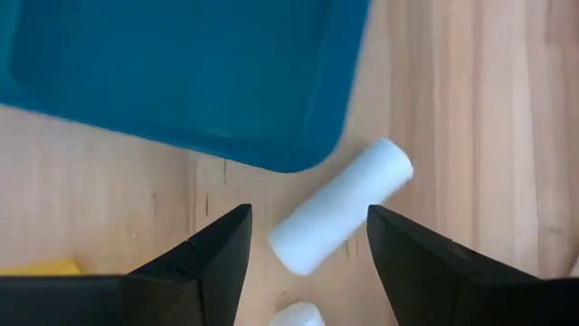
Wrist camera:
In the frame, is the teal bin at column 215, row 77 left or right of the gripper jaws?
left
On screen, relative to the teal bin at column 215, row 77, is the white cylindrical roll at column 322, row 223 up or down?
down
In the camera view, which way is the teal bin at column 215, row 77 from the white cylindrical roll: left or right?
left
